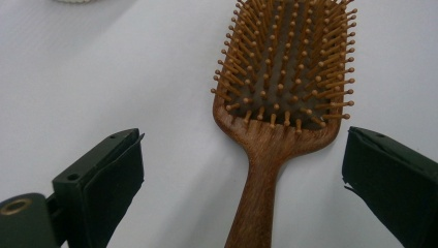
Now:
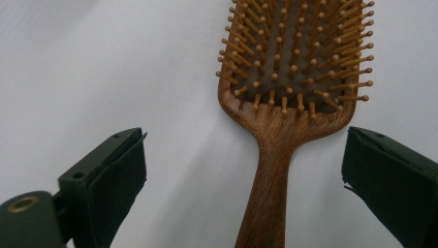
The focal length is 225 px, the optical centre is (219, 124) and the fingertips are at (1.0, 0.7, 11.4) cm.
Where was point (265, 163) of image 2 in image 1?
[254, 174]
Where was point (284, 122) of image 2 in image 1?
[273, 137]
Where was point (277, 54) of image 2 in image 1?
[265, 74]
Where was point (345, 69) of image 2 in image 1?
[328, 90]
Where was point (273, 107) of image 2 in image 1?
[263, 123]
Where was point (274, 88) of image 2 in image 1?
[264, 105]
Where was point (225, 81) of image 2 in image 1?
[220, 97]
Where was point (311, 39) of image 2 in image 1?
[298, 62]
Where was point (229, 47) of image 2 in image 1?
[225, 67]
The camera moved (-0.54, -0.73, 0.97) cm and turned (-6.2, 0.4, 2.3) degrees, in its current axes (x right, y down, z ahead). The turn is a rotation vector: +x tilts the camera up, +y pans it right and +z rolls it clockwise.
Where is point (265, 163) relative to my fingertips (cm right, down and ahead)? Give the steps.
Match in image 1: (254, 174)
Lens distortion: small
Without the rotation = (254, 174) rotated by (6.2, -0.4, -2.3) degrees = (253, 148)
Parallax in y = 148 - 163 = -15 px
Pixels from centre = 148 - 124 = 24 px
Depth = (focal length * move down - pixels from centre * move ahead) / parallax = (225 * (-0.73) - 24 * 0.97) / (-15) = (-164.25 - 23.28) / (-15) = -187.53 / (-15) = 12.5 cm
Right of the camera = (x - centre x) * depth / focal length = (265 - 219) * 12.5 / 225 = 2.6 cm
Down from the camera = (y - centre y) * depth / focal length = (163 - 124) * 12.5 / 225 = 2.2 cm
From the fingertips = (right, down, depth) - fingertips = (2.6, 2.2, 12.5) - (1.0, 0.7, 11.4) = (1.6, 1.5, 1.1) cm
If I closed now, would that point be between the fingertips? maybe
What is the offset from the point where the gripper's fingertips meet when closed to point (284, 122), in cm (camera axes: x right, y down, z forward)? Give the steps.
Match in image 1: (273, 137)
Lens distortion: small
Without the rotation = (273, 137) rotated by (6.2, -0.4, -2.3) degrees = (271, 110)
Parallax in x = 271 - 284 = -13 px
Pixels from centre = 271 - 219 = 52 px
Depth = (focal length * move right - pixels from centre * move ahead) / parallax = (225 * (-0.54) - 52 * 0.97) / (-13) = (-121.5 - 50.44) / (-13) = -171.94 / (-13) = 13.2 cm
Right of the camera = (x - centre x) * depth / focal length = (284 - 219) * 13.2 / 225 = 3.8 cm
Down from the camera = (y - centre y) * depth / focal length = (122 - 124) * 13.2 / 225 = -0.1 cm
From the fingertips = (right, down, depth) - fingertips = (3.8, -0.1, 13.2) - (1.0, 0.7, 11.4) = (2.8, -0.8, 1.8) cm
If I closed now, would that point be between the fingertips? no
